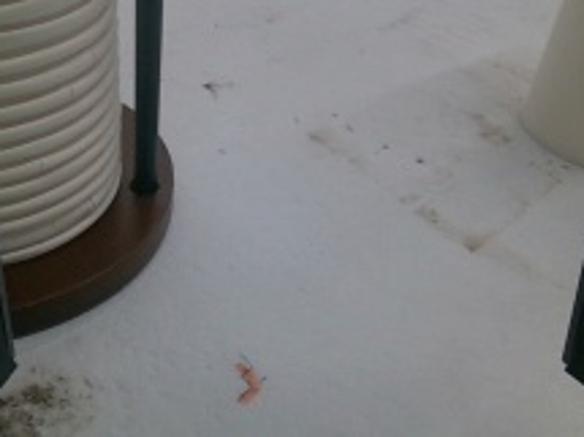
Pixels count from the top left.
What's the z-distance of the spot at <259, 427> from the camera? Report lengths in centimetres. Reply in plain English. The spot at <259, 427> is at a depth of 12.9 cm.
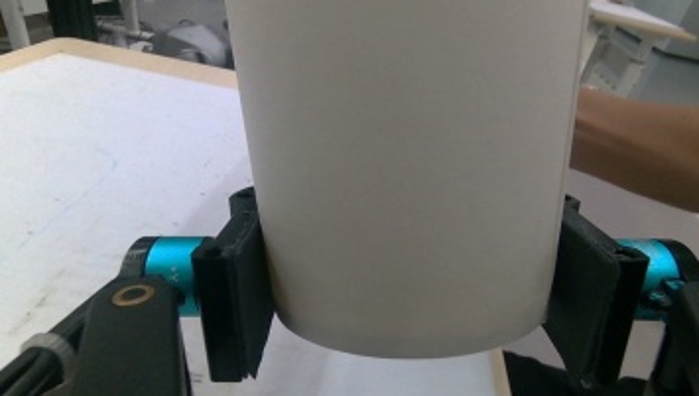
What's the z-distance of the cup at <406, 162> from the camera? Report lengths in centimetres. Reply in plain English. The cup at <406, 162> is at a depth of 6.4 cm.
